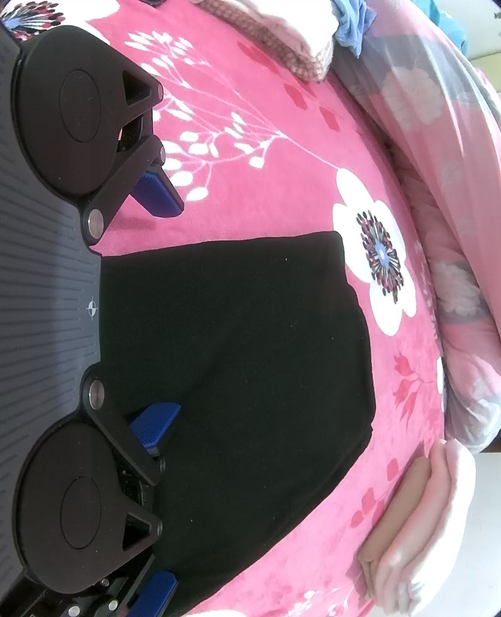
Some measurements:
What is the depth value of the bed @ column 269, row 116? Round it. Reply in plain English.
0.27 metres or so.

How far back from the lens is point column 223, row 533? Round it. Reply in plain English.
The camera is 0.15 metres from point column 223, row 533.

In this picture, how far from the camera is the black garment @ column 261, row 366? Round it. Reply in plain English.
Roughly 0.19 metres from the viewpoint.

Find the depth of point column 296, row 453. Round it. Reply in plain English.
That's 0.19 metres.

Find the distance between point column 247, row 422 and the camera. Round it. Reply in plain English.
Roughly 0.17 metres from the viewpoint.

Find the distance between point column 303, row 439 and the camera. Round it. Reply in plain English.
Its depth is about 0.20 metres.

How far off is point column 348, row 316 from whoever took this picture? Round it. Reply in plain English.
Around 0.26 metres.

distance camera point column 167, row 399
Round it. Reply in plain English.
The depth is 0.14 metres.

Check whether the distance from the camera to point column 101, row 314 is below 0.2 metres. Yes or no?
Yes

